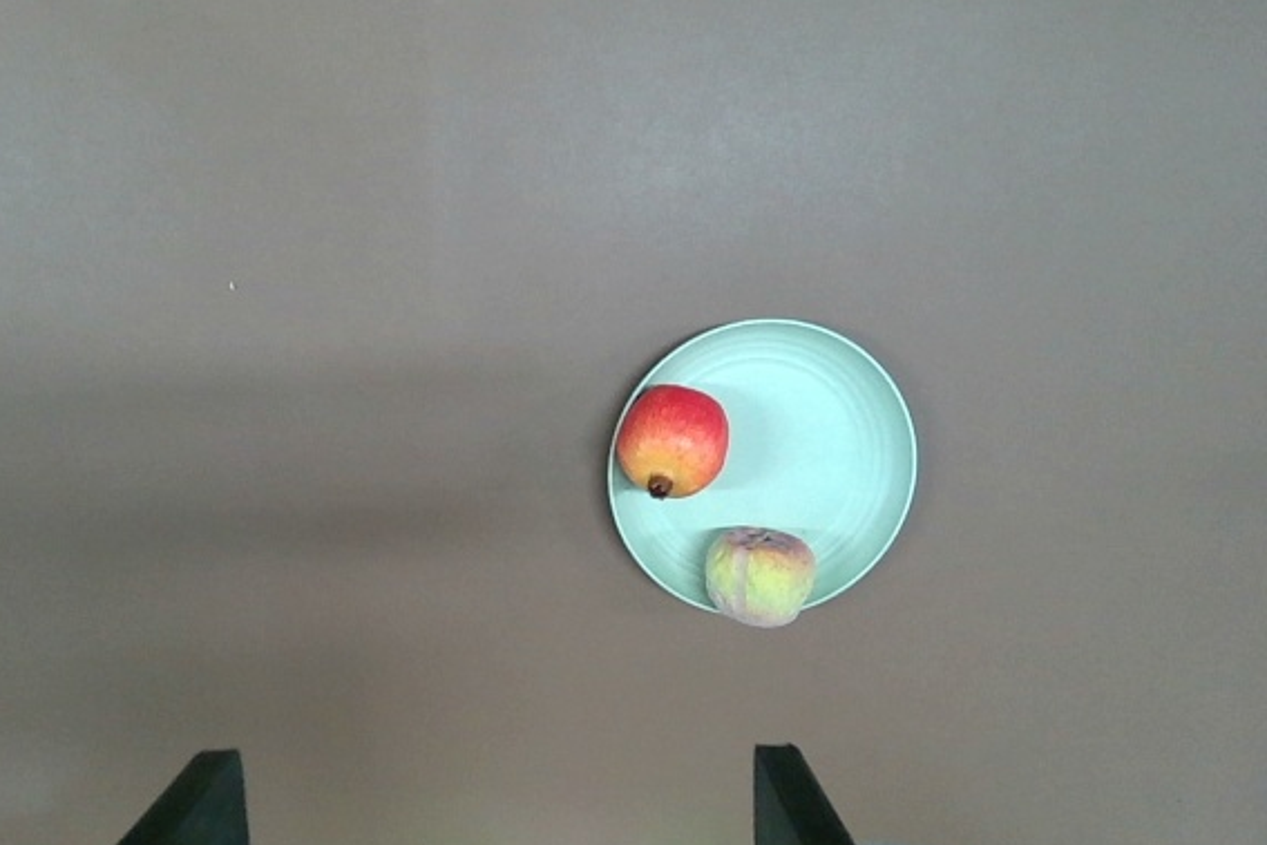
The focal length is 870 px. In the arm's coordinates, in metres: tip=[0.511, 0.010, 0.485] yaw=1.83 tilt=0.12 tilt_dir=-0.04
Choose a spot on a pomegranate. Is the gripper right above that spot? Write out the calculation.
Pomegranate: pixel (673, 437)
Spot straight below the gripper: (558, 382)
Error right in the picture ≈ 0.075 m
Error up in the picture ≈ -0.022 m
Picture right, in the arm's axes = (cos(yaw), sin(yaw)) = (cos(1.83), sin(1.83)) = (-0.256, 0.967)
Picture up, in the arm's axes = (-sin(yaw), cos(yaw)) = (-0.967, -0.256)
Move = error right · picture right + error up · picture up = 0.075 · (-0.256, 0.967) + (-0.022) · (-0.967, -0.256) = (0.002, 0.078) m
Goal = tip + move = (0.511, 0.010) + (0.002, 0.078) = (0.513, 0.088) m
Distance to move = √(0.002² + 0.078²) = 0.078 m
Lined up (within 0.02 m)? 0.078 ≥ 0.02, so no
